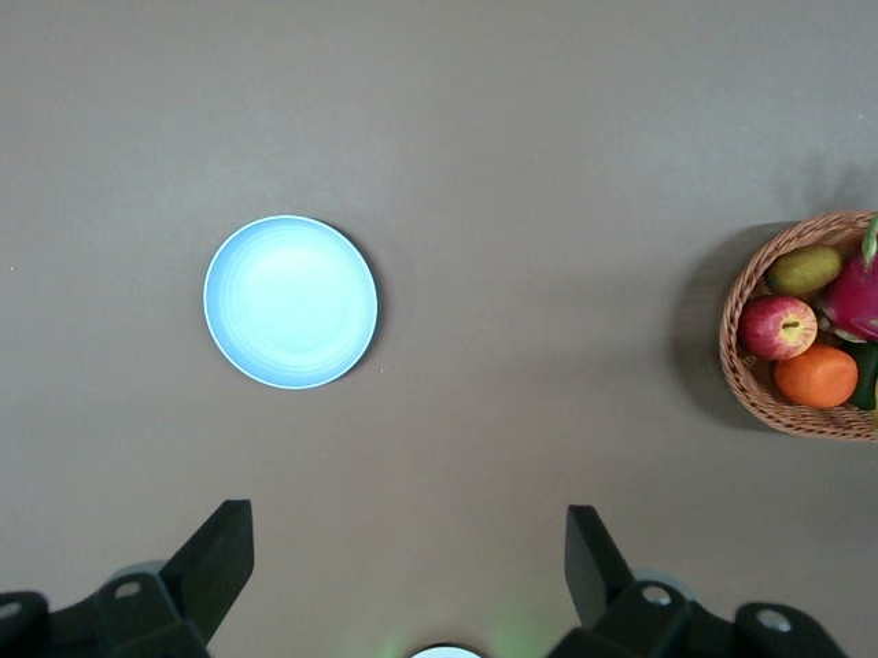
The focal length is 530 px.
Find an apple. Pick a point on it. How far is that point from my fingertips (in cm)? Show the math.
Where the fingertips would meet: at (409, 535), depth ≈ 16.4 cm
Apple: at (775, 325), depth ≈ 55.0 cm
Forward = object depth − fingertip depth = 55.0 − 16.4 = 38.6 cm
Right of the fingertips ≈ 35.7 cm
Down from the fingertips ≈ -7.2 cm
Straight-line distance = √(forward² + right² + down²) = √(38.6² + 35.7² + (-7.2)²) = 53.1 cm
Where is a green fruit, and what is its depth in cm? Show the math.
Pixel: (803, 270)
Edge pixels: (797, 249), (811, 291)
Span in pixels = √((811 − 797)² + (291 − 249)²) = 44 px
True span ≈ 4.7 cm
Depth = focal length × true span ÷ span in pixels = 530 × 4.7 ÷ 44 = 56.6 cm
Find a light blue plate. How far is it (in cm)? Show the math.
Pixel: (291, 298)
Edge pixels: (290, 215), (290, 388)
Span in pixels = 388 − 215 = 173 px
True span ≈ 19.8 cm
Depth = focal length × true span ÷ span in pixels = 530 × 19.8 ÷ 173 = 60.7 cm
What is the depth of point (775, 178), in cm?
59.2
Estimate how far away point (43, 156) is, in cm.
60.0
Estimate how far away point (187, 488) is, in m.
0.674
